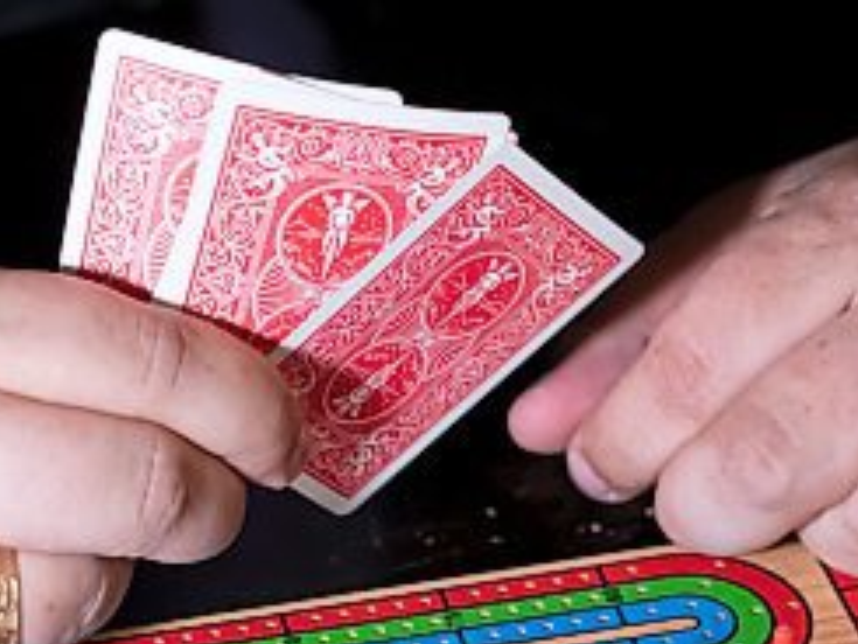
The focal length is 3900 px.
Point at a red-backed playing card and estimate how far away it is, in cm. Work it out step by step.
Pixel: (443, 320)
Opposite edges: (295, 484), (572, 194)
Size in pixels = √((572 − 295)² + (484 − 194)²) = 401 px
Real size ≈ 8.5 cm
Depth = focal length × real size / size in pixels = 3900 × 8.5 / 401 = 82.7 cm
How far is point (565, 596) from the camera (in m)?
0.831
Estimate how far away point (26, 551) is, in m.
0.776
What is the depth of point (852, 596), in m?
0.836
